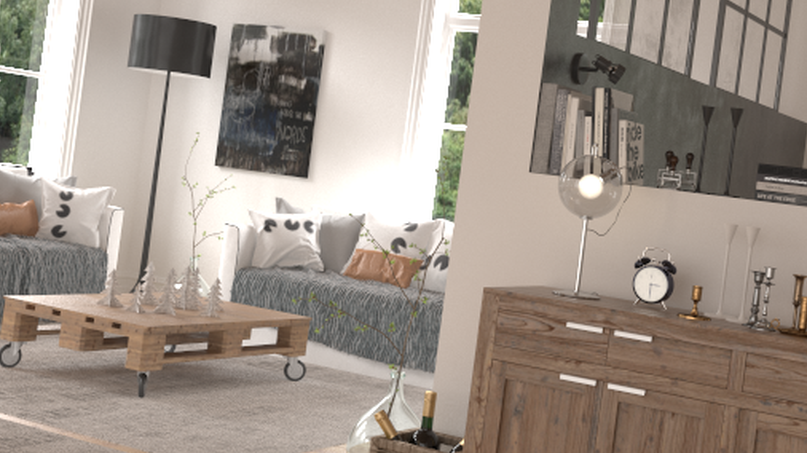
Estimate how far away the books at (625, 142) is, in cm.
422.6
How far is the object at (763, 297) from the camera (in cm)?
362.8
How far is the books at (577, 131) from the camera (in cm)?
430.0
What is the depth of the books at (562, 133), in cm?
434.0
